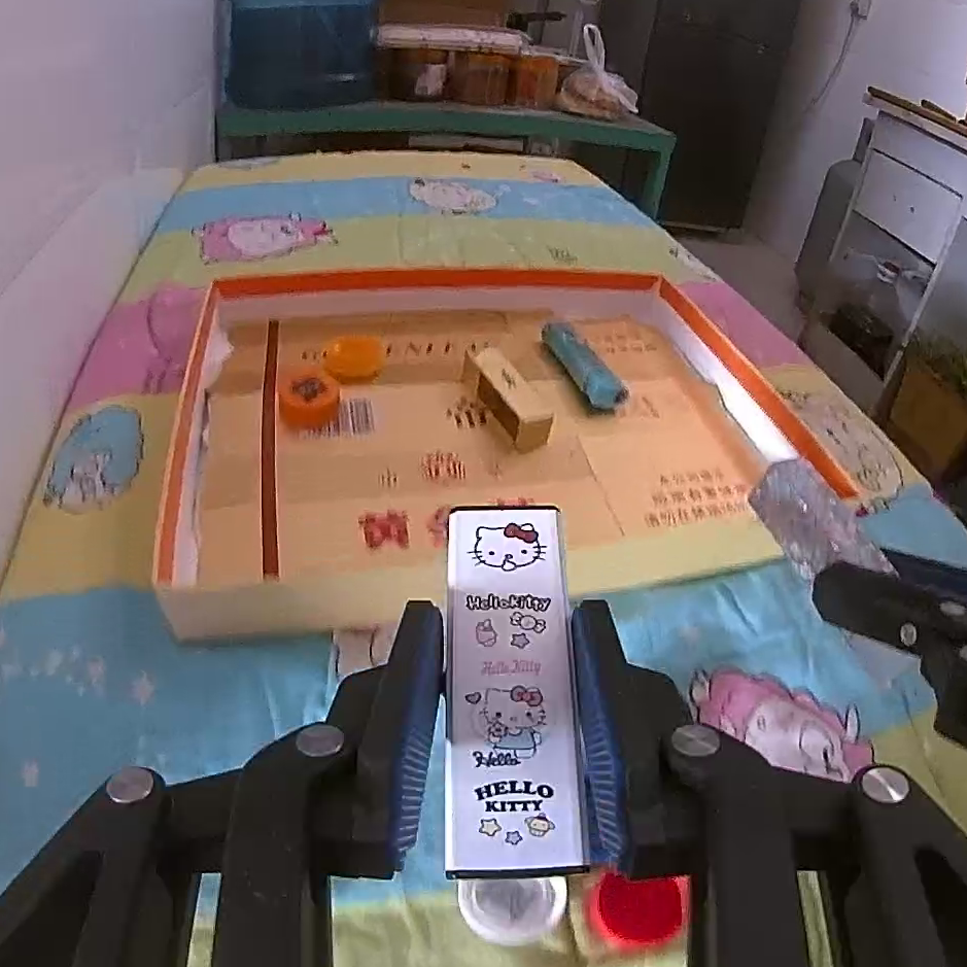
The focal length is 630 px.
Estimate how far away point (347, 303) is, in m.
0.373
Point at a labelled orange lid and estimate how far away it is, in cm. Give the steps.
Pixel: (308, 399)
Edge pixels: (278, 402), (340, 396)
Apparent size = sqrt((340 - 278)**2 + (402 - 396)**2) = 62 px
True size ~ 2.9 cm
Depth = focal length * true size / apparent size = 630 * 2.9 / 62 = 29.5 cm
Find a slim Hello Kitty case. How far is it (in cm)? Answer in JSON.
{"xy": [514, 747], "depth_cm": 10.7}
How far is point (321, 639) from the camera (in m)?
0.212
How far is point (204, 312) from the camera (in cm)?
30.7
